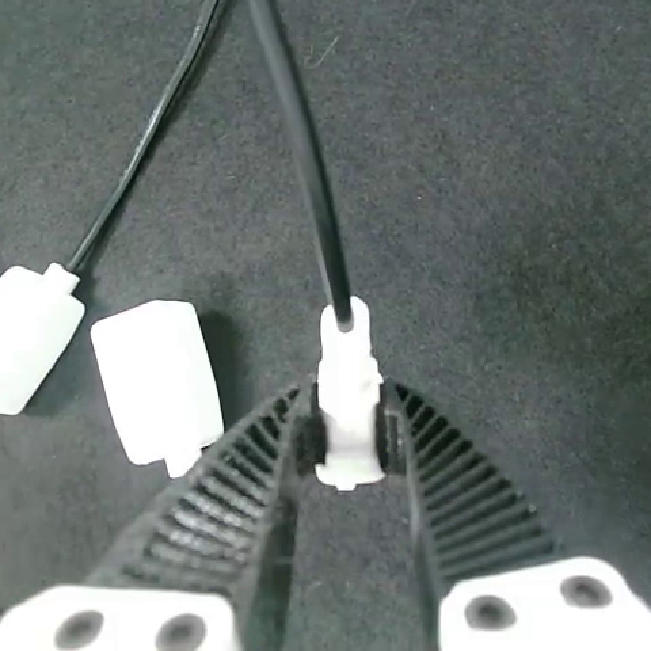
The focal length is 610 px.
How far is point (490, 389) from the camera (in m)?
0.181
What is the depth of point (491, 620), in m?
0.076
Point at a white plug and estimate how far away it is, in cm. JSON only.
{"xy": [350, 379], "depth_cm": 12.3}
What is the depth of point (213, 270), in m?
0.218
